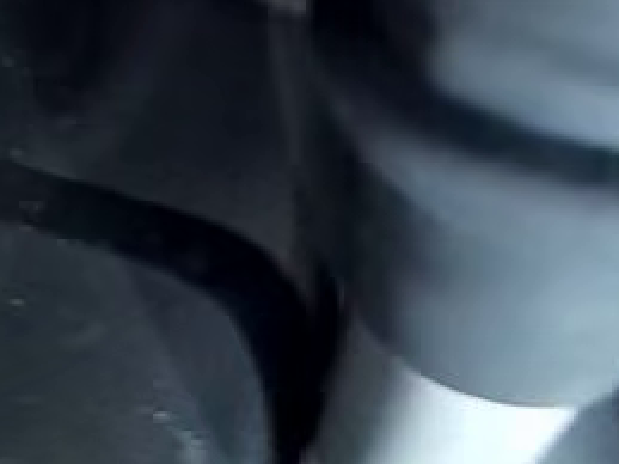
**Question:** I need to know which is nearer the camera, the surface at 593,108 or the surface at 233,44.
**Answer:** That's the surface at 593,108.

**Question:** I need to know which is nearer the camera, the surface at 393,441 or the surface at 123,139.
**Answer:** That's the surface at 393,441.

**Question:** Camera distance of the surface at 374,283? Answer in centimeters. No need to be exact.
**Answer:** The depth is 6 centimetres.

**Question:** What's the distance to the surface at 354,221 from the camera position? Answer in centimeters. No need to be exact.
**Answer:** The surface at 354,221 sits about 6 centimetres away.

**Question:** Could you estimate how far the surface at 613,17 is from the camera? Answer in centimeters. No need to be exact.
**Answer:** Maybe 6 centimetres.

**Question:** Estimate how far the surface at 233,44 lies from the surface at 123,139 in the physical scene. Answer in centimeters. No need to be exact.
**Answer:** Straight line: 5 centimetres.

